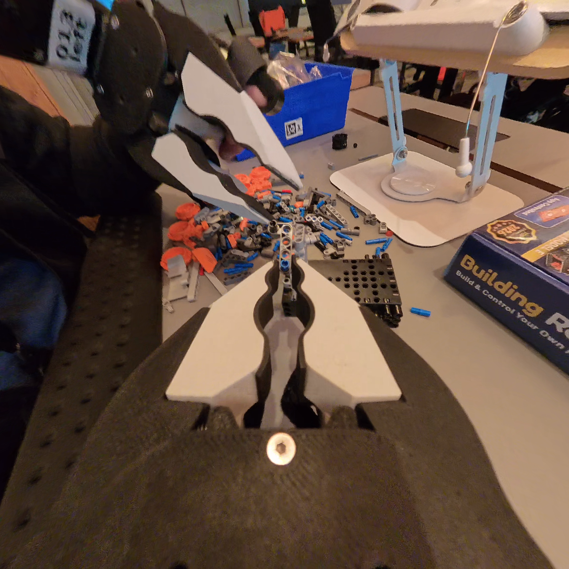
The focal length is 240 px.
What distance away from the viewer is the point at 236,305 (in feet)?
0.312

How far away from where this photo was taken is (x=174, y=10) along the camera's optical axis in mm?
4366

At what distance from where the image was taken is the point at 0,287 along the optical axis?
0.213 metres

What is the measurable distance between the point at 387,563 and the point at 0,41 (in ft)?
0.752

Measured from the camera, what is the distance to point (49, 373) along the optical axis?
0.688ft

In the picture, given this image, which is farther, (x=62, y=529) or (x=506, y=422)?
(x=506, y=422)

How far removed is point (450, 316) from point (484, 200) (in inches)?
7.76

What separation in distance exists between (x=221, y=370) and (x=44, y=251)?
339 mm

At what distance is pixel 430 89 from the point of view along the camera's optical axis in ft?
7.126

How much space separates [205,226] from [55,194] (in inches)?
7.77

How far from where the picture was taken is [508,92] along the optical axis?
4.408ft

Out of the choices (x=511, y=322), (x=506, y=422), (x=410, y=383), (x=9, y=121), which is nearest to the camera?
(x=410, y=383)

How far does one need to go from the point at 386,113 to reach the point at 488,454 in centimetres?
68.4

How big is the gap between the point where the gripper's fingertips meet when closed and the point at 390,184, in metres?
0.288

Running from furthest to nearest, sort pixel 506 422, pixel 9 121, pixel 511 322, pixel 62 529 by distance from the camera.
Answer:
1. pixel 9 121
2. pixel 511 322
3. pixel 506 422
4. pixel 62 529

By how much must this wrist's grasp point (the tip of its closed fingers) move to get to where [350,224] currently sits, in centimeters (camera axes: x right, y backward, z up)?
(8.8, -16.7, 6.5)

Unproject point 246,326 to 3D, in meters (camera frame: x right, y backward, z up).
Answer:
(-0.014, -0.086, -0.015)

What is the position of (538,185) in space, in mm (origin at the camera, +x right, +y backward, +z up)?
(338, -317, 131)

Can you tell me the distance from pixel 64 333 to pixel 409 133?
2.166 feet

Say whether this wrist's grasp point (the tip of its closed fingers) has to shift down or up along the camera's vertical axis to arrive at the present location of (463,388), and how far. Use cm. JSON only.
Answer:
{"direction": "down", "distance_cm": 9.2}

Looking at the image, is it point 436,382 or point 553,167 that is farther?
point 553,167

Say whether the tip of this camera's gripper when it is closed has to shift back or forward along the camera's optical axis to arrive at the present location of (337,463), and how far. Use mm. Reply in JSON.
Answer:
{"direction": "back", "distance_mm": 105}

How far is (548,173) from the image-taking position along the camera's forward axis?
0.331m

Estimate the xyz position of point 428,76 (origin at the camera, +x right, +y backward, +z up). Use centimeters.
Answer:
(127.2, -211.5, 184.5)

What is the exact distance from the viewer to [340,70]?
1.659 feet

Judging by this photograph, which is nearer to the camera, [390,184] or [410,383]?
[410,383]

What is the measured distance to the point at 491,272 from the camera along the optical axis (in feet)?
0.624
